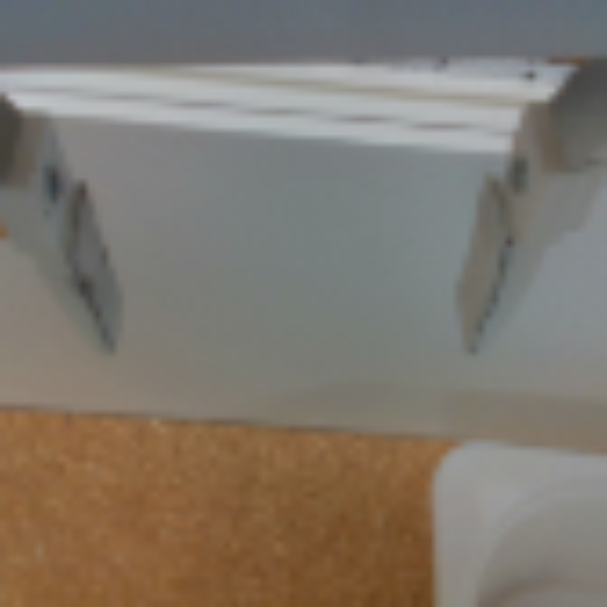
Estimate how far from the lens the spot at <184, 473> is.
Roughly 460 millimeters.
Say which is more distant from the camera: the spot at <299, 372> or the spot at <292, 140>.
The spot at <299, 372>.
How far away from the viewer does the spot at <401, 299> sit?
Roughly 373 millimeters.
